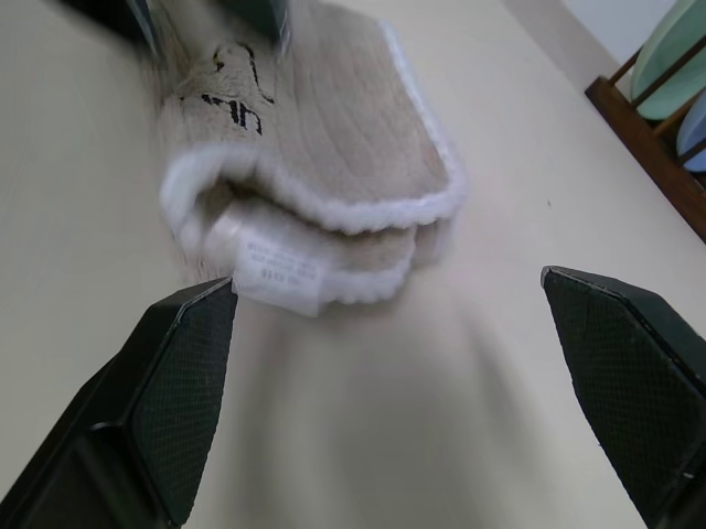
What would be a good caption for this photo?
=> A folded beige cloth with fluffy white edging is held above a pale surface, with a wooden rack in the corner.
distance camera the point at <280, 230>
=> It's 12.9 cm away.
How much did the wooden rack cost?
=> I can't tell what the rack cost from a photo.
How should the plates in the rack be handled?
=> Gently, by the rim, without knocking them together.
the depth at the point at <265, 484>?
=> About 12.0 cm from the camera.
Depth check: which is nearer the camera, the point at <234, 461> or the point at <594, 297>?
=> The point at <594, 297>, it seems.
